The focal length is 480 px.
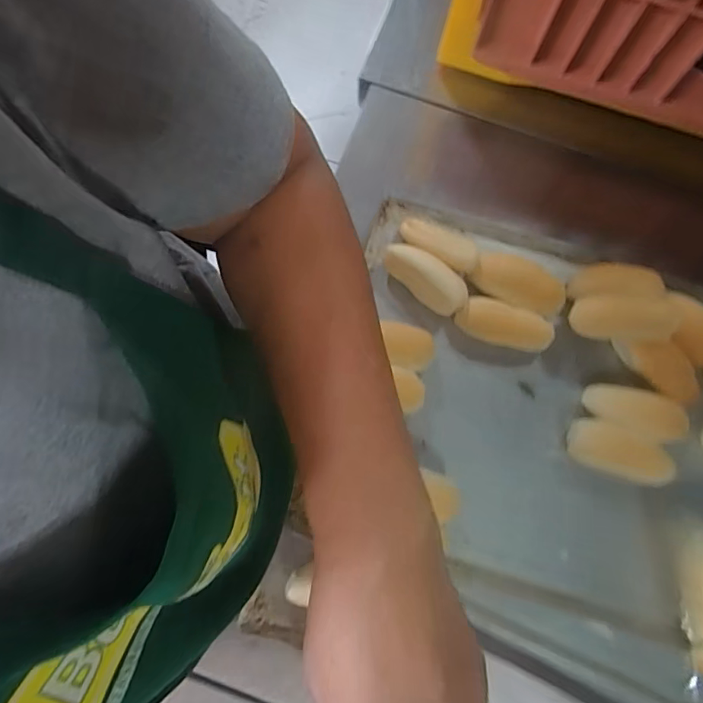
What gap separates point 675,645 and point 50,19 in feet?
1.79

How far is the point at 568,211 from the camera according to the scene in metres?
0.63

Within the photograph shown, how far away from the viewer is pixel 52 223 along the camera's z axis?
14.2 cm

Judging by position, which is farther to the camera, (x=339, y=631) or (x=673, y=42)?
(x=673, y=42)

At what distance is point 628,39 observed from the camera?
409 mm

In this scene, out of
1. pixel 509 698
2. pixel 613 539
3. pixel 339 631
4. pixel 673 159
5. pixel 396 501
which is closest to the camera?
pixel 339 631

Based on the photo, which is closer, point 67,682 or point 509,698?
point 67,682

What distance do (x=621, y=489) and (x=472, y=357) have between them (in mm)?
178

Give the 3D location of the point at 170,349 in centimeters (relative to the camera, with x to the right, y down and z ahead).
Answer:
(-7.4, -0.1, 19.7)

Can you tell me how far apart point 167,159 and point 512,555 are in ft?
1.34

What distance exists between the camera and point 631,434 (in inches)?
16.44

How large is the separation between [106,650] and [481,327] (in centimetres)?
36.8

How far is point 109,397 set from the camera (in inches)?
6.37

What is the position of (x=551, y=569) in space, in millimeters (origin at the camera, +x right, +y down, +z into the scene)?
(174, 189, 418)

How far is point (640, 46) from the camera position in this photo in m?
0.41

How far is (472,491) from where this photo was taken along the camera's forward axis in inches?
17.12

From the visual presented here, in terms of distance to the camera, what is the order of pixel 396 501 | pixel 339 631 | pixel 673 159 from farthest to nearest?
1. pixel 673 159
2. pixel 396 501
3. pixel 339 631

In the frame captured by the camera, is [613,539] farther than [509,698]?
Yes

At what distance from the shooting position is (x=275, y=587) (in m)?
0.41

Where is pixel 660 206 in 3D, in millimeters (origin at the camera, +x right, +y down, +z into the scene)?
(370, -173, 576)

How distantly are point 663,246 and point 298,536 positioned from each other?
0.56m

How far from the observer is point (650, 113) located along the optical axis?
0.48 m

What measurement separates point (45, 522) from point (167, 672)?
15.2cm
